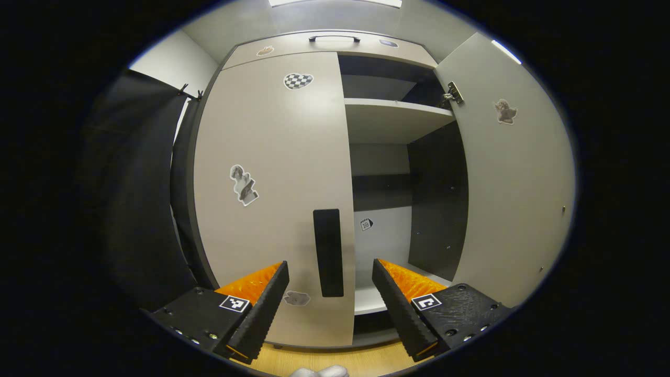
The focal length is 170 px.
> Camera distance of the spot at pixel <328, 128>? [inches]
approximately 8.7 inches
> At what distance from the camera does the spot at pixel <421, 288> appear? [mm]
approximately 83 millimeters
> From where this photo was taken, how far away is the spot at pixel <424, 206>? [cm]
approximately 42.5 centimeters
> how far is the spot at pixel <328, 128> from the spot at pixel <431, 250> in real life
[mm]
approximately 433 millimeters
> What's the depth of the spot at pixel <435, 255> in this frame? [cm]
approximately 35.8 centimeters
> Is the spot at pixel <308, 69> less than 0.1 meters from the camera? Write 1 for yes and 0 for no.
0
